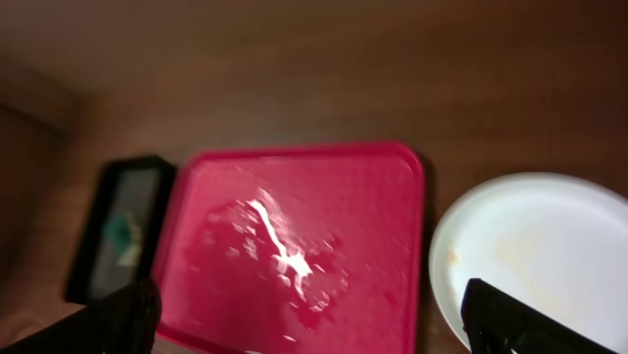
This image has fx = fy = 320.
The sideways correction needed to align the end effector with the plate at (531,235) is 22 centimeters right.
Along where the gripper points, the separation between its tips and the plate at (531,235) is 19 centimeters.
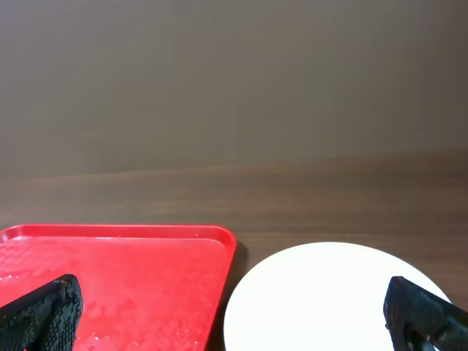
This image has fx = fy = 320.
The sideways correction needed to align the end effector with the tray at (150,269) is 10 centimeters left.
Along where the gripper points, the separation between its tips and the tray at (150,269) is 23 centimeters.
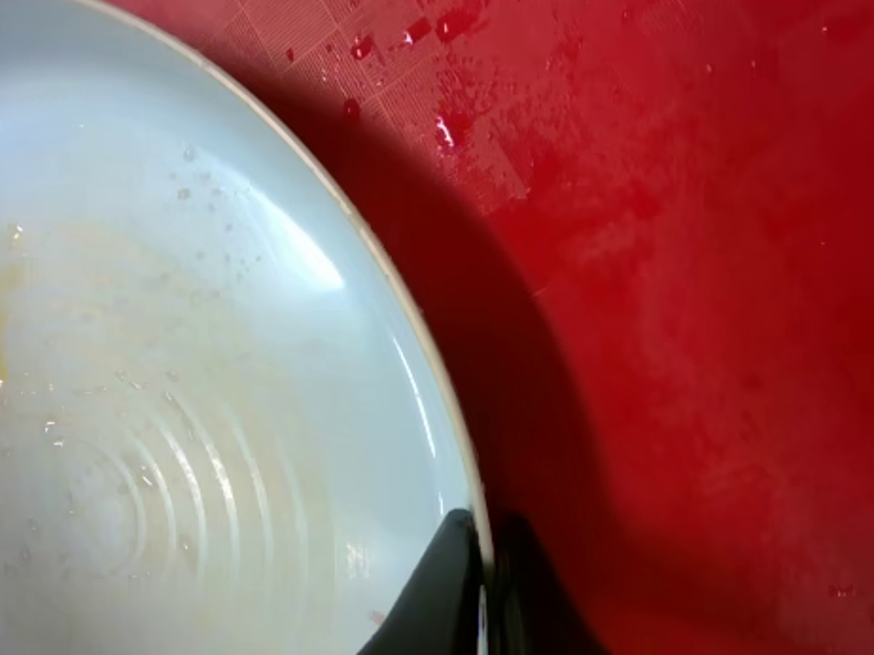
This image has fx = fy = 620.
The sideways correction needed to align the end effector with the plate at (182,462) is 6 centimeters left.
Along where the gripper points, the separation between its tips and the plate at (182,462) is 2 centimeters.
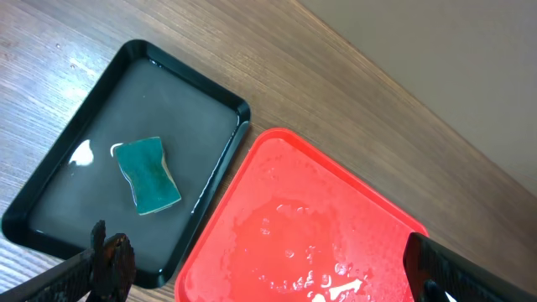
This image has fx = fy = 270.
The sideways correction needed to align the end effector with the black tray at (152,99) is 16 centimeters left.
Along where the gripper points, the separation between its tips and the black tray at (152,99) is 30 centimeters.
